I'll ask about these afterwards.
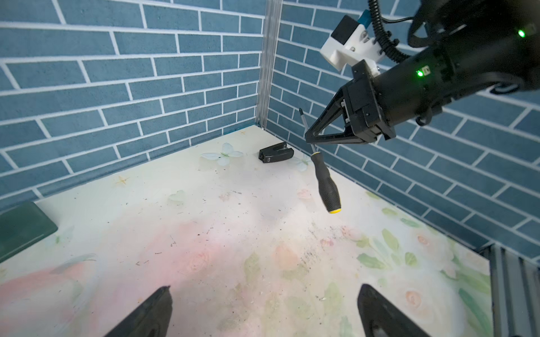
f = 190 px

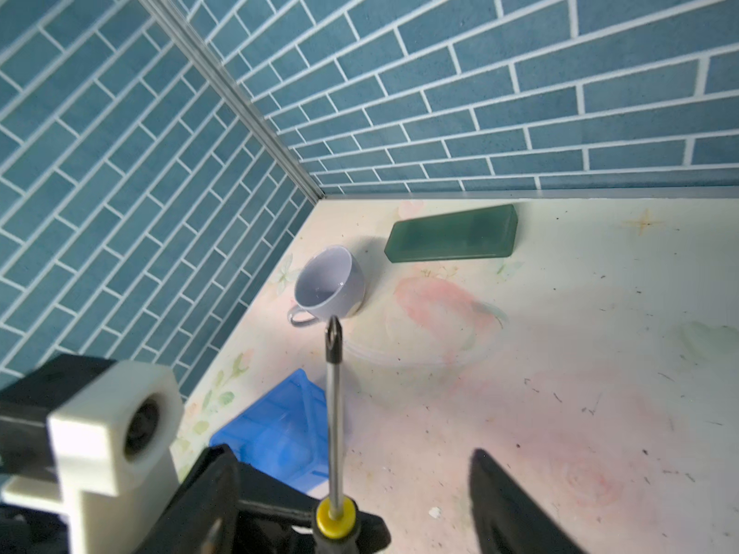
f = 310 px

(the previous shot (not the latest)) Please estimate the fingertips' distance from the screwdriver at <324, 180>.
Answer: It's 193 mm.
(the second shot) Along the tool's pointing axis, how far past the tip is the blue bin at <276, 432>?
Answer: Approx. 284 mm.
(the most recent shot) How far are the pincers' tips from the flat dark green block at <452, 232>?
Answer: Approximately 440 mm.
